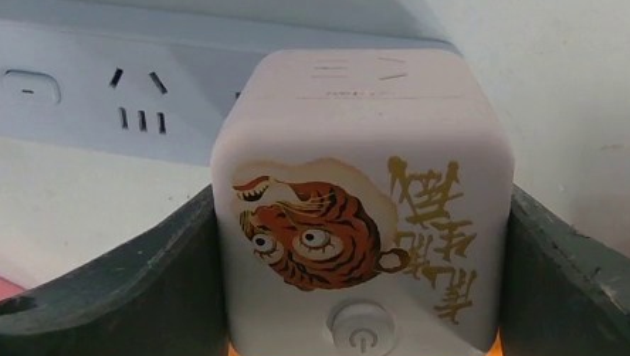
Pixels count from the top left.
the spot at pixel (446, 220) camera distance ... 11.5 cm
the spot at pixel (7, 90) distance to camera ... 20.3 cm
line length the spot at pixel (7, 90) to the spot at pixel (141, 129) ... 4.5 cm
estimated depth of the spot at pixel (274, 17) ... 19.8 cm
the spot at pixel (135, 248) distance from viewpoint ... 10.4 cm
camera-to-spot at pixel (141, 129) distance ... 20.0 cm
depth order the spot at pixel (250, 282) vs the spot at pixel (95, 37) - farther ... The spot at pixel (95, 37)
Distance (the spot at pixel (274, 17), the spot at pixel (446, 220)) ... 10.9 cm
